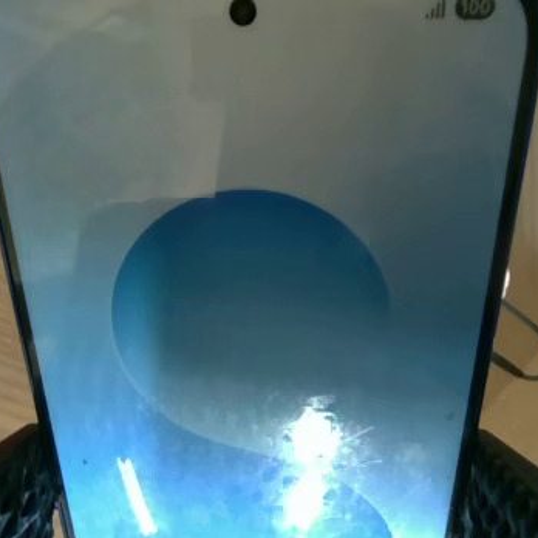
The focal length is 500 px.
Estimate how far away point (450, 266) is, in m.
0.075
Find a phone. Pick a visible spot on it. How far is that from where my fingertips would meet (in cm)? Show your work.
Where the fingertips would meet: pixel (256, 456), depth: about 9.5 cm
Phone: pixel (255, 152), depth: about 7.0 cm
Forward = object depth - fingertip depth = 7.0 - 9.5 = -2.5 cm
Right of the fingertips: about 0.0 cm
Down from the fingertips: about -5.1 cm
Total distance = sqrt(forward^2 + right^2 + down^2) = sqrt((-2.5)^2 + 0.0^2 + (-5.1)^2) = 5.7 cm
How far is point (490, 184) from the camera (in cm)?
7.1
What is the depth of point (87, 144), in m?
0.070
